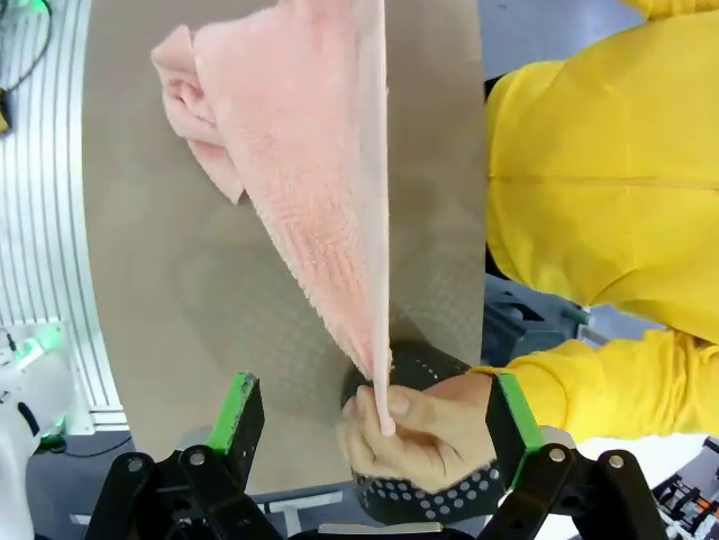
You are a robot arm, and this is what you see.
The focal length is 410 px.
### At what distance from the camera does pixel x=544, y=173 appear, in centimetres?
Approximately 49.1 centimetres

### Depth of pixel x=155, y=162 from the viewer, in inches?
Approximately 18.9 inches

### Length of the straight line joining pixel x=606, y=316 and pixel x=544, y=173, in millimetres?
Approximately 1813 millimetres

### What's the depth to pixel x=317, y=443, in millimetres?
Approximately 632 millimetres

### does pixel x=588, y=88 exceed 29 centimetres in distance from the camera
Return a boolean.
True

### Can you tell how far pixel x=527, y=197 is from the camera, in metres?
Approximately 0.535 metres

